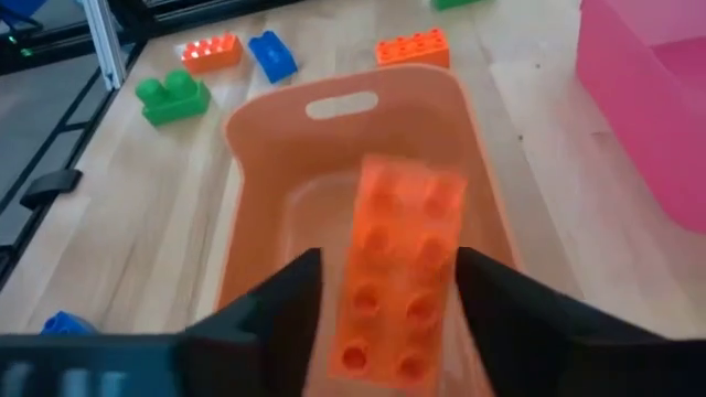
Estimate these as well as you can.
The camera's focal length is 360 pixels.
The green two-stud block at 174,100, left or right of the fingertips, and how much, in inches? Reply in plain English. For the fingers to line up with the green two-stud block at 174,100, the hand should shift 7.5 in left.
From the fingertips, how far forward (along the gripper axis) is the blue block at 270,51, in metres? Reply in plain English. The approach-axis offset between the TCP and the blue block at 270,51 is 0.302 m.
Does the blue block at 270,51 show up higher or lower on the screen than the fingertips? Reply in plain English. The blue block at 270,51 is higher in the photo.
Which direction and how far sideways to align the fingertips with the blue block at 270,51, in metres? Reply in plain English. The lateral shift required before the jaws line up with the blue block at 270,51 is 0.098 m left.
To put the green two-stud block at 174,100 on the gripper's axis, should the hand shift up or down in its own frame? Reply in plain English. For pointing at the green two-stud block at 174,100, the required vertical shift in the gripper's own frame is up.
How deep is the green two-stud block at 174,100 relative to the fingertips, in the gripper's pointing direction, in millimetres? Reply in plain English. The along-axis distance from the fingertips to the green two-stud block at 174,100 works out to 269 mm.
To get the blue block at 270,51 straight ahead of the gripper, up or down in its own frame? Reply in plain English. In gripper coordinates, pointing straight at the blue block at 270,51 requires the gripper to move up.
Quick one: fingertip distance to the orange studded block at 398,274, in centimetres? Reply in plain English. The gap between the jaw tips and the orange studded block at 398,274 is about 1.1 cm.
